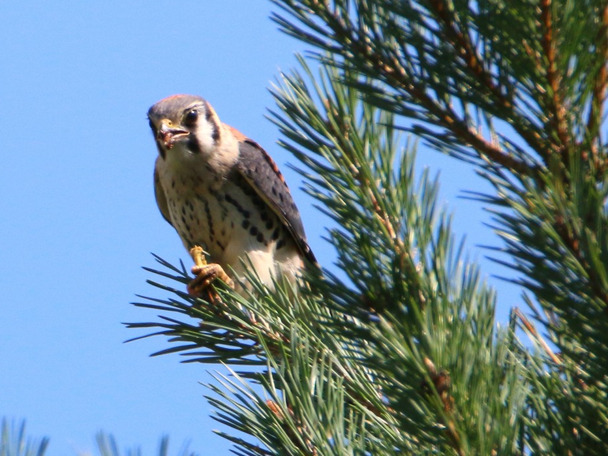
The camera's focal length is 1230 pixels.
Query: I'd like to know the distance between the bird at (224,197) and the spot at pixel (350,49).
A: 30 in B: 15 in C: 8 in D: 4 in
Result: B
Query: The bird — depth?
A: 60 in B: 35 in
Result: B
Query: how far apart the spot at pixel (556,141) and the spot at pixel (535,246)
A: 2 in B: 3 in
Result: A
